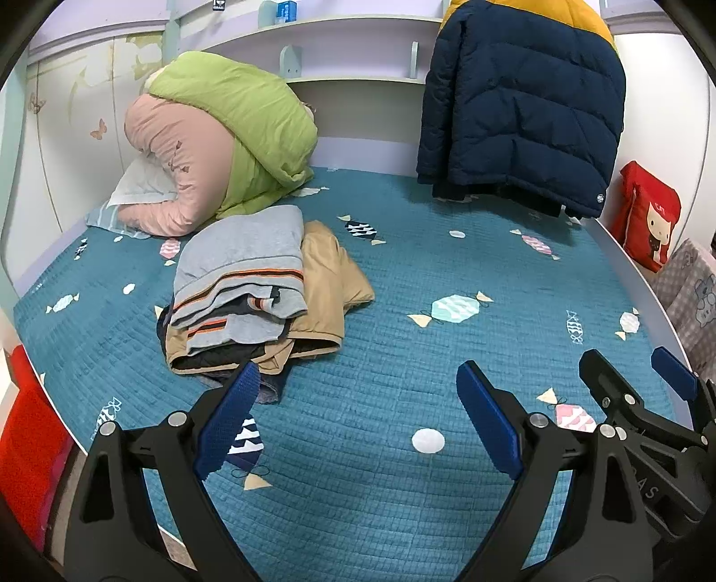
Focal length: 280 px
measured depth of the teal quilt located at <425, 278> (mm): 551
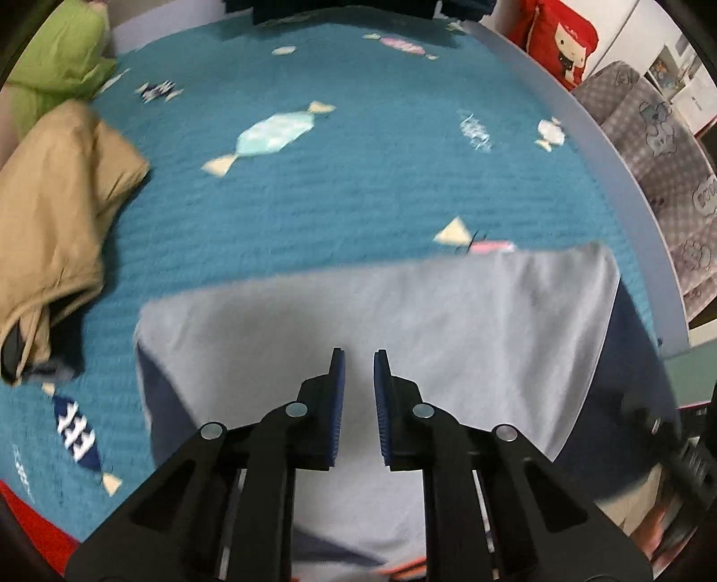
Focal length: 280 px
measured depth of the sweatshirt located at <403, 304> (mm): 239
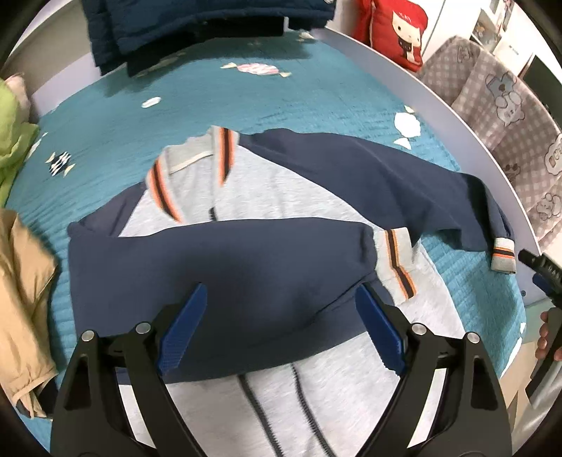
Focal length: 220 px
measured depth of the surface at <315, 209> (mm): 247
